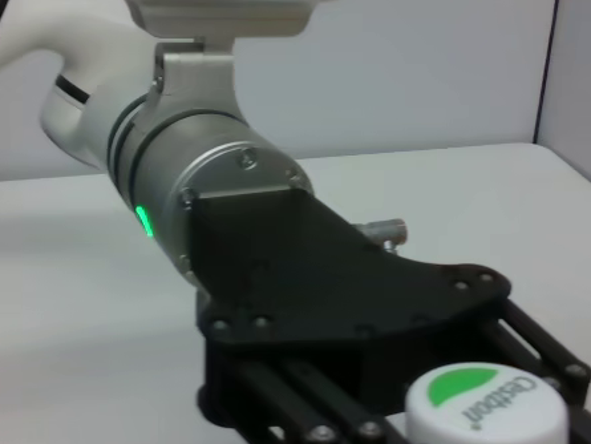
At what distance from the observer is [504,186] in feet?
2.515

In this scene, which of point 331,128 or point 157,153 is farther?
point 331,128

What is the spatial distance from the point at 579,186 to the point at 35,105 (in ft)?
1.709

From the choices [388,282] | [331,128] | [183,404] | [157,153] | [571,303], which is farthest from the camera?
[331,128]

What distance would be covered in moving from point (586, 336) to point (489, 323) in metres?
0.393

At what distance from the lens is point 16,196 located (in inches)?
29.17

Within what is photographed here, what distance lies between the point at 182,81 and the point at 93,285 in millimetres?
340

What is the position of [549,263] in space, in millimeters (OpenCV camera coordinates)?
(202, 33, 646)

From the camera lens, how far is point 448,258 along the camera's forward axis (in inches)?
25.59

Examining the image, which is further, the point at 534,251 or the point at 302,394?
the point at 534,251

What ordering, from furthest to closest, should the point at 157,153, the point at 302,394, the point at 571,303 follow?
the point at 571,303, the point at 157,153, the point at 302,394

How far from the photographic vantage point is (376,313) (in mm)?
200

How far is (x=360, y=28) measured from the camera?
78.5cm

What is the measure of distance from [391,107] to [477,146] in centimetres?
10.3

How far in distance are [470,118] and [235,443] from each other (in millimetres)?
506

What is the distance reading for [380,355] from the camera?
0.191 meters

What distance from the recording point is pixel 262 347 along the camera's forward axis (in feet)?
0.616

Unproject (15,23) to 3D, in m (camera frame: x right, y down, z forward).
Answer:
(-0.142, -0.101, 0.410)

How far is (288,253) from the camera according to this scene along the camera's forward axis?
0.235 metres

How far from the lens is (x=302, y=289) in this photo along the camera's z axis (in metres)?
0.213

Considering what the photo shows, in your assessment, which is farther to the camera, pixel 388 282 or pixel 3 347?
pixel 3 347

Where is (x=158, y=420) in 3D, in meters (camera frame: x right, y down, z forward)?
(-0.082, 0.119, 0.485)

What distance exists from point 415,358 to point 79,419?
0.340 meters
